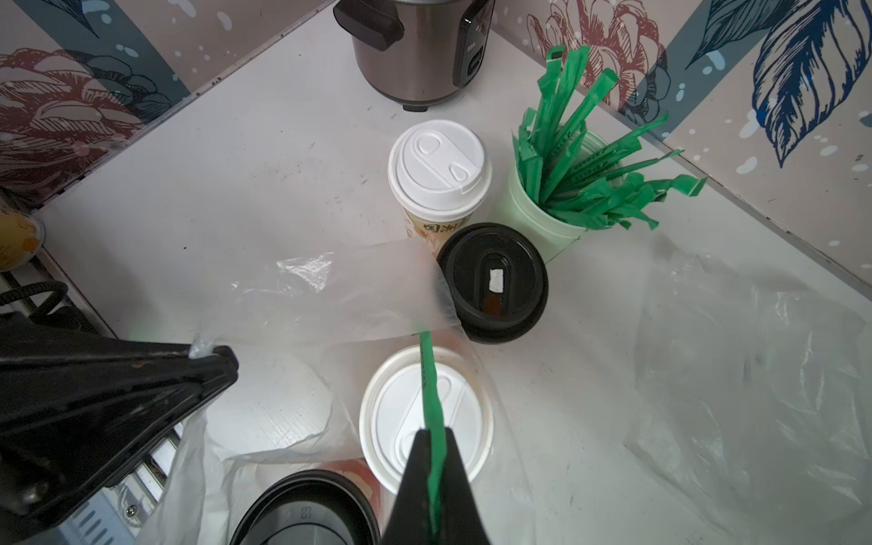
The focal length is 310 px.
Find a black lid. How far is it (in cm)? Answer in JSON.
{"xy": [486, 246], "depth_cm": 23.1}
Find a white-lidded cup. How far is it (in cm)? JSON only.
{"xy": [440, 171], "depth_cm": 24.6}
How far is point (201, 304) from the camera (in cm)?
38.2
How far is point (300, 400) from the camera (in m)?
0.358
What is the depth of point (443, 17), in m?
0.348
